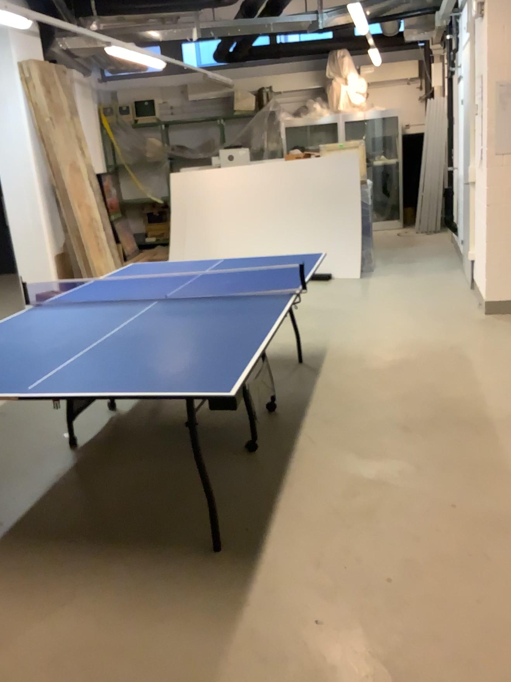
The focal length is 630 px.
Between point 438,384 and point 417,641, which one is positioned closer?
point 417,641

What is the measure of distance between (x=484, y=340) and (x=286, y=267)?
1970 mm

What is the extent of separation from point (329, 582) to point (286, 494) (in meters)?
0.61

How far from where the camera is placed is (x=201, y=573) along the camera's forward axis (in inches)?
91.1

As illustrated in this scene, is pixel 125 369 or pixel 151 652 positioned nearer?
pixel 151 652

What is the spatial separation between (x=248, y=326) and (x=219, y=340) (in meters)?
0.20

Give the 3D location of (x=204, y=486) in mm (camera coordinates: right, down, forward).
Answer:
(-200, 571, 2471)

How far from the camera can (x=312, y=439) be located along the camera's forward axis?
3.29m

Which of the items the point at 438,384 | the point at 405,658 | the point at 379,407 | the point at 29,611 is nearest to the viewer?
the point at 405,658

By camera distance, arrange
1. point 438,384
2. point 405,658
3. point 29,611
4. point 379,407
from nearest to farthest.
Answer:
1. point 405,658
2. point 29,611
3. point 379,407
4. point 438,384

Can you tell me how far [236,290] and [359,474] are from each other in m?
1.10

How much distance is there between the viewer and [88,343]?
264 centimetres

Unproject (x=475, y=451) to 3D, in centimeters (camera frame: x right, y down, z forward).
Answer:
(106, 53, 303)

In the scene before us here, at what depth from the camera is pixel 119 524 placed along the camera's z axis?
105 inches

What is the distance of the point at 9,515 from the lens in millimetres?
2811

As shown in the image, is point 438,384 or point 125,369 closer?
point 125,369

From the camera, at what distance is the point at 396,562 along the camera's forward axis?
2292 millimetres

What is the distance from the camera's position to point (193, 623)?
2.07 meters

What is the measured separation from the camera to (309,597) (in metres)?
2.14

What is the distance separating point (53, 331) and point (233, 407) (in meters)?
1.15

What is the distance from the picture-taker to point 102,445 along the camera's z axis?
3.45 m

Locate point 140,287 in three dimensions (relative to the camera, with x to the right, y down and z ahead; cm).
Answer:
(-62, -29, 338)

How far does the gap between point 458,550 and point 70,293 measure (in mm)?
2368
